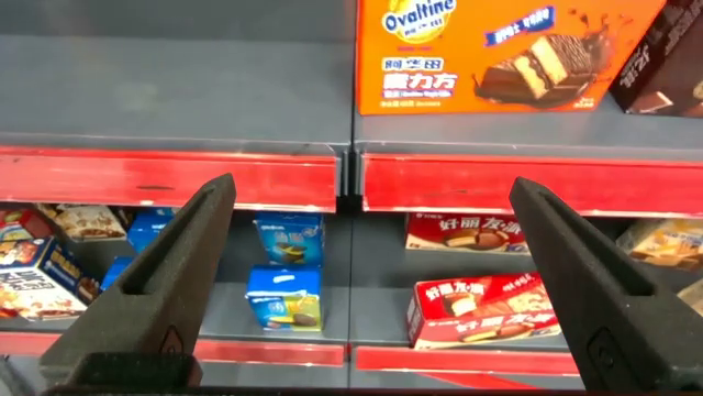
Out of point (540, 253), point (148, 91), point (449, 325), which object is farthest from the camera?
point (449, 325)

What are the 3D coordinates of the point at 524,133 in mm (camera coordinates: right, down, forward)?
(122, -45, 249)

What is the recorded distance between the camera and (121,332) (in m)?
0.06

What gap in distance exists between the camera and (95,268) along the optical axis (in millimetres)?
620

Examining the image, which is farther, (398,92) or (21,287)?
(21,287)

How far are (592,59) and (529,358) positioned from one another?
47.3 cm

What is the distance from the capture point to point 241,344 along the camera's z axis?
56.3cm

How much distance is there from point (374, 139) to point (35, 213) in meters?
0.66

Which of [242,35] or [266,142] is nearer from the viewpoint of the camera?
[266,142]

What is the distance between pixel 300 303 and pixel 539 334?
1.196ft

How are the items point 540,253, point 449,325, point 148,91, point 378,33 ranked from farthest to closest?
1. point 449,325
2. point 148,91
3. point 378,33
4. point 540,253

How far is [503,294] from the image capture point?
0.49 meters

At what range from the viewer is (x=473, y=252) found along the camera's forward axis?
2.125 feet

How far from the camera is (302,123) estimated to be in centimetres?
25.9

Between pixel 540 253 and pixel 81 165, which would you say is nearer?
pixel 540 253

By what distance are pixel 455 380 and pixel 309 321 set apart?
246mm

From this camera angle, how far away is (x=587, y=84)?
0.811 ft

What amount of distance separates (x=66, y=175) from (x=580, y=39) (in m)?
0.35

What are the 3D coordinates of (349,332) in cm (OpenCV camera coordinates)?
(0.0, 21.5, 57.2)

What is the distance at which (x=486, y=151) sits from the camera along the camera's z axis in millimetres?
245

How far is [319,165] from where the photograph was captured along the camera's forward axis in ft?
0.80

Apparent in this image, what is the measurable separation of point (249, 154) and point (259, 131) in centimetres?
1.9

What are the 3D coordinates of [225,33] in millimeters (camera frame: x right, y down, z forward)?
(-119, -157, 343)
